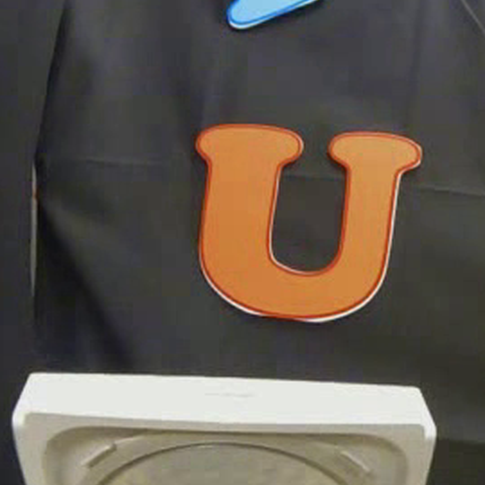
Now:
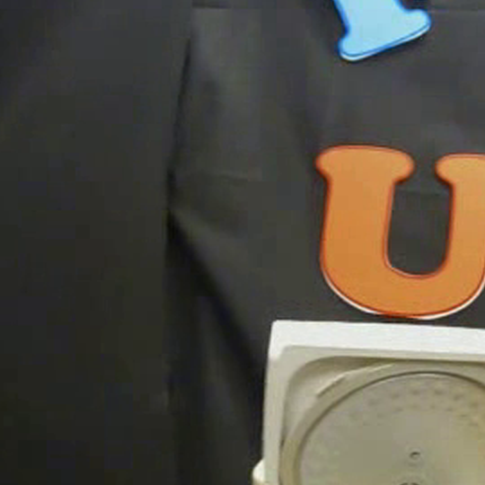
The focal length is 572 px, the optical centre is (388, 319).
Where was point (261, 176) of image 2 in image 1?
[135, 161]
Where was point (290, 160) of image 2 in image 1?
[168, 142]
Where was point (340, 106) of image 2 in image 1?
[224, 81]
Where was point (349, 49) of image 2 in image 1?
[238, 16]
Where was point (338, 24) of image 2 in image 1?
out of view
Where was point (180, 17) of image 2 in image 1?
out of view
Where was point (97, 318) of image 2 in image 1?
out of view
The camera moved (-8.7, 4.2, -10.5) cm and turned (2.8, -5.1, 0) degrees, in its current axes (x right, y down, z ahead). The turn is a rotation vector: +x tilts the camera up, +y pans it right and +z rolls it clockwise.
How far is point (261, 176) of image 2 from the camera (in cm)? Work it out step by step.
Match in image 1: (135, 161)
Lens distortion: too large to triangulate
Depth ~ 87.0 cm
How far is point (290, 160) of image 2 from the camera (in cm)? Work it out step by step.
Match in image 1: (168, 142)
Lens distortion: too large to triangulate
Depth ~ 87.0 cm
